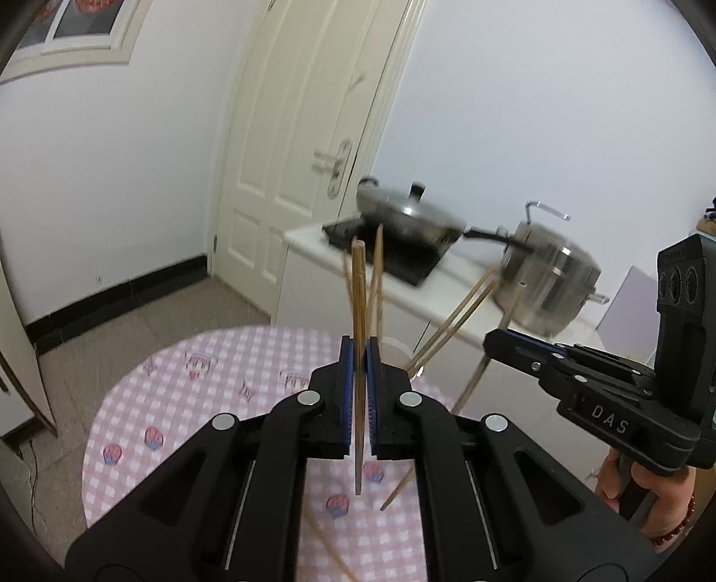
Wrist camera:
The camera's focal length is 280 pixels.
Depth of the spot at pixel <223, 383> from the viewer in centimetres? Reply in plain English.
The spot at pixel <223, 383> sits about 33.2 centimeters away.
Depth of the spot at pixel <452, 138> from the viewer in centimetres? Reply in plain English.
The spot at pixel <452, 138> sits about 83.8 centimeters away.
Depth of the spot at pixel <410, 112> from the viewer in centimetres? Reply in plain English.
The spot at pixel <410, 112> sits about 87.0 centimeters away.
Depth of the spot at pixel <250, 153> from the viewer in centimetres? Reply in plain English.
The spot at pixel <250, 153> sits about 126.0 centimeters away.
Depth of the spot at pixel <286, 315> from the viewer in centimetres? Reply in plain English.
The spot at pixel <286, 315> sits about 73.1 centimeters away.
